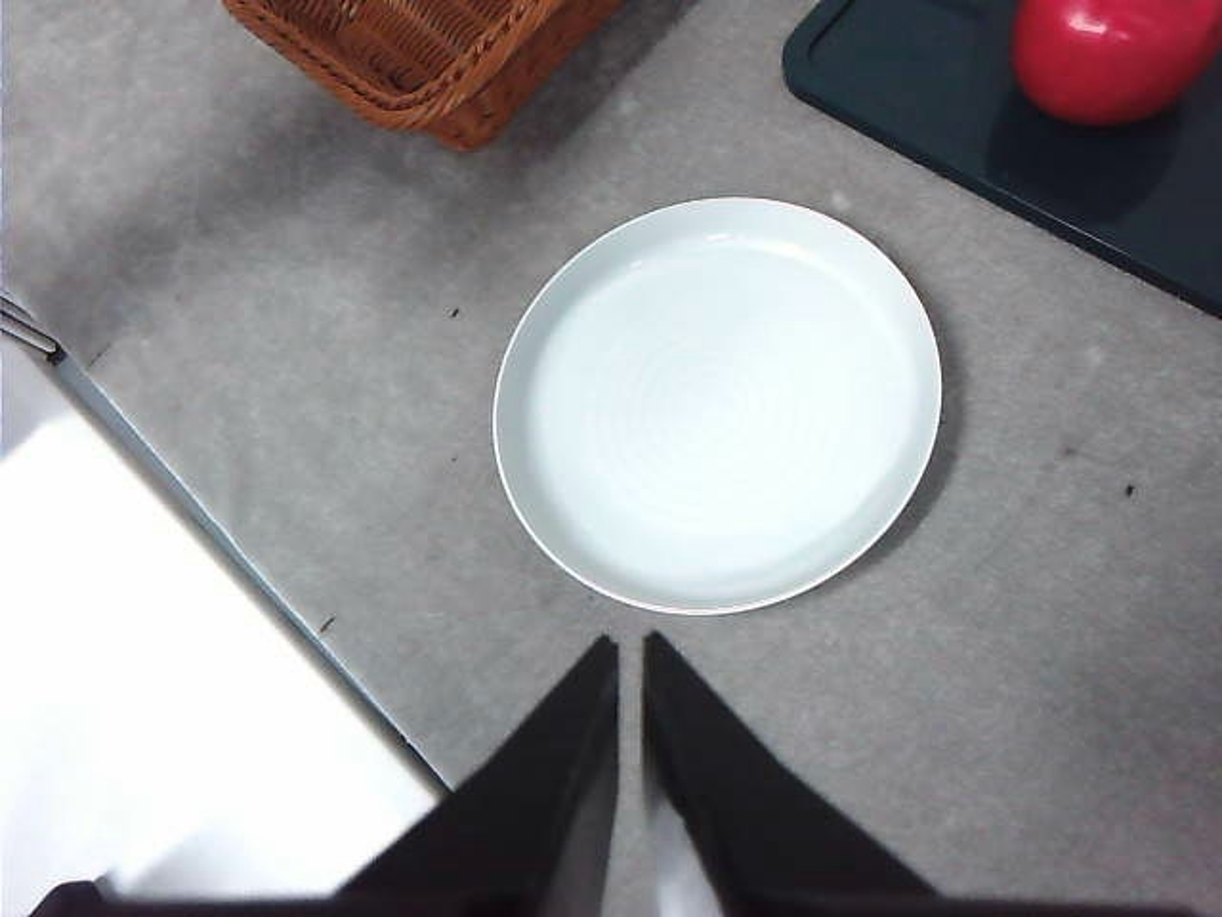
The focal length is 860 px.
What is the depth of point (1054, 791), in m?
0.292
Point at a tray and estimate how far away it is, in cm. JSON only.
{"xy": [955, 98], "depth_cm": 38.6}
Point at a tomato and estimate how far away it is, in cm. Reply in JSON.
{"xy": [1112, 50], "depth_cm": 31.7}
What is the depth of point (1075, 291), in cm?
34.7
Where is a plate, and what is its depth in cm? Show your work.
Location: (720, 402)
Endpoints: (515, 507), (921, 304)
Size in pixels = √((921 − 515)² + (507 − 304)²) = 454 px
Actual size ≈ 18.6 cm
Distance = focal length × actual size / size in pixels = 860 × 18.6 / 454 = 35.2 cm
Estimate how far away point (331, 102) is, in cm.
49.8
